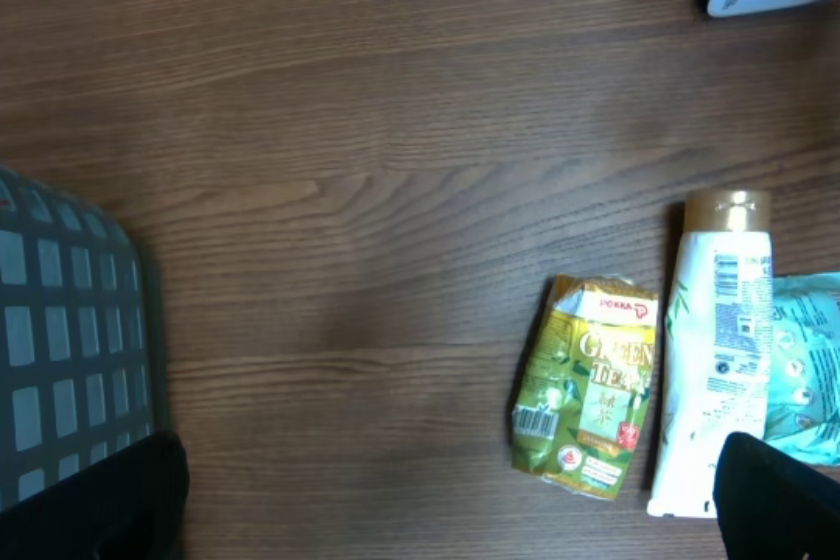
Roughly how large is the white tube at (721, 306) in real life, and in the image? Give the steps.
Physical size ≈ 20.5 cm
Endpoints: (701, 517), (733, 192)
Apparent size = √((733 − 701)² + (517 − 192)²) = 327 px
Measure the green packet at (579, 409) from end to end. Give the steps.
Physical size ≈ 12.8 cm
Endpoints: (557, 484), (619, 279)
Apparent size = √((619 − 557)² + (484 − 279)²) = 214 px
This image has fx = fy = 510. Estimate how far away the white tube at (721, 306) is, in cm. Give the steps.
Depth = focal length × physical size / apparent size = 510 × 20.5 / 327 = 32.0 cm
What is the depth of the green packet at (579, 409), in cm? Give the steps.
Depth = focal length × physical size / apparent size = 510 × 12.8 / 214 = 30.5 cm
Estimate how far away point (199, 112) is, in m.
0.37
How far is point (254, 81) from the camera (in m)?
0.37
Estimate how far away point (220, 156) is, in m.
0.37
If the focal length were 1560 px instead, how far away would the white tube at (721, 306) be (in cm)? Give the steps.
Depth = focal length × physical size / apparent size = 1560 × 20.5 / 327 = 97.8 cm
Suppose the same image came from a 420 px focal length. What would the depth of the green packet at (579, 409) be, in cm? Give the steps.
Depth = focal length × physical size / apparent size = 420 × 12.8 / 214 = 25.1 cm
